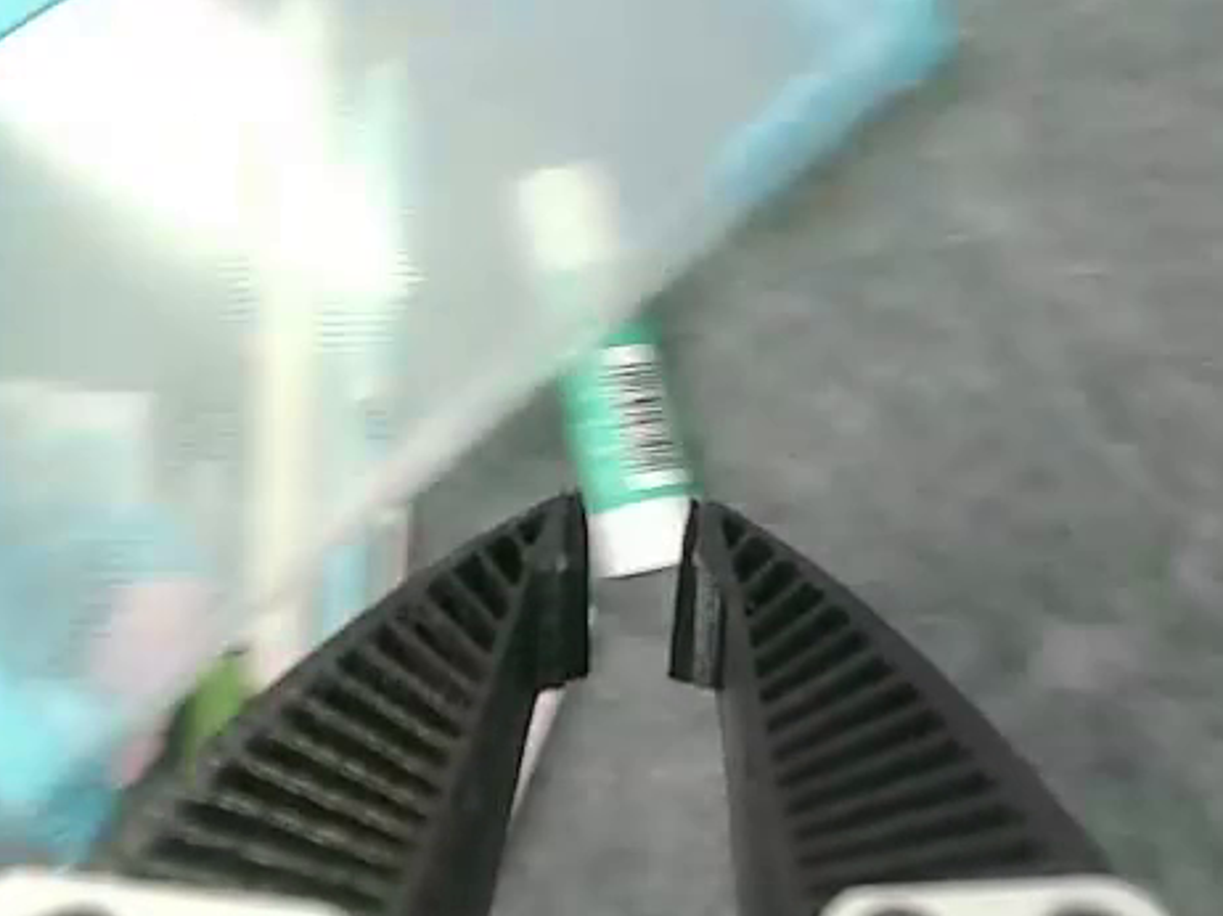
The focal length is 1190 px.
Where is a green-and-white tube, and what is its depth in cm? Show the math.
Pixel: (618, 427)
Edges: (606, 348), (656, 570)
Size in the image = sqrt((656 - 606)^2 + (570 - 348)^2) = 228 px
Real size ≈ 4.7 cm
Depth = focal length * real size / size in the image = 1190 * 4.7 / 228 = 24.5 cm
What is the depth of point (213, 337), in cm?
23.7
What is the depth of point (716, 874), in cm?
22.5
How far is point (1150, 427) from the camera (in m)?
0.270
